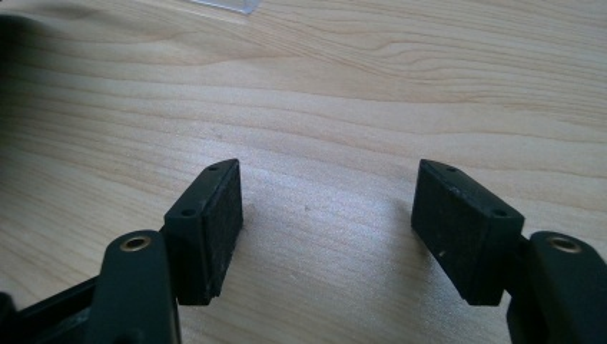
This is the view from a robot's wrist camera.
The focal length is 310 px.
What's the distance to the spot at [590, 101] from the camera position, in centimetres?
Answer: Roughly 14.0 centimetres.
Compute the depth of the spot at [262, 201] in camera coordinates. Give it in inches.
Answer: Roughly 4.5 inches.
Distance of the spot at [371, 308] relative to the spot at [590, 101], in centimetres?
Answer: Roughly 13.9 centimetres.
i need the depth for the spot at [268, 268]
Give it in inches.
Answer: Roughly 4.0 inches.
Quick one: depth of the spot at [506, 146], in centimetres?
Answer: Roughly 12.7 centimetres.
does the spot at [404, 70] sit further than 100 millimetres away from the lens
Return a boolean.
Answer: True
